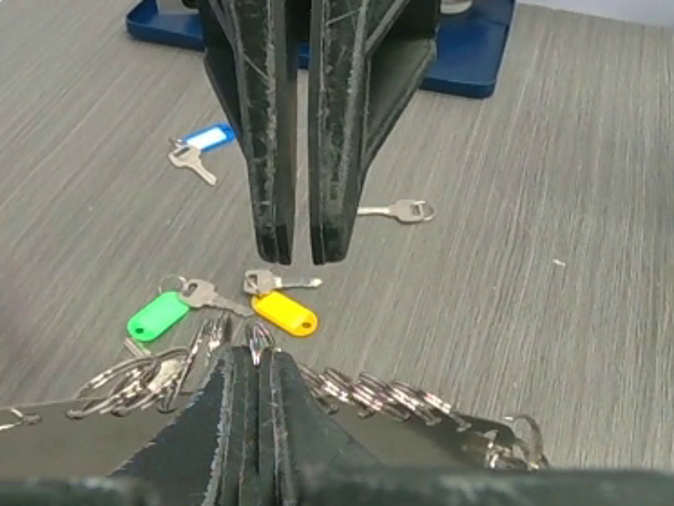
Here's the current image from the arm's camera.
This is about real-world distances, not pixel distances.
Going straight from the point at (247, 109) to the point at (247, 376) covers 1.9 in.
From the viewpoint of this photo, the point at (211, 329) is 18.0 in away.
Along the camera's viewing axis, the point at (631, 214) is 21.5 in out.
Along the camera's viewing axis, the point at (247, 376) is 4.8 in out.
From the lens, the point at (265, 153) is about 5.1 in away.
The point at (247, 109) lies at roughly 5.1 in from the camera.
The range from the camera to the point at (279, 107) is 5.1 in.
